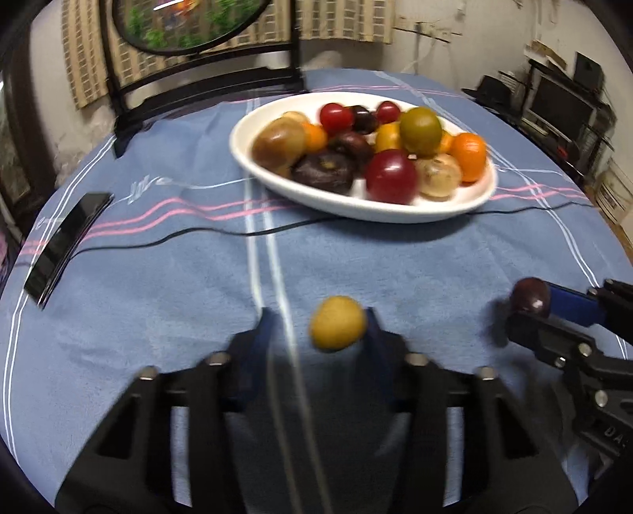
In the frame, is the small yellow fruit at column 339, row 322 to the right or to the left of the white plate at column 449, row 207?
Left.
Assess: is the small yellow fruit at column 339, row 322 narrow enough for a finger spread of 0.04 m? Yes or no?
Yes.
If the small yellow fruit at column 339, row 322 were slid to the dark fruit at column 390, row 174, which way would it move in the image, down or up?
Up.
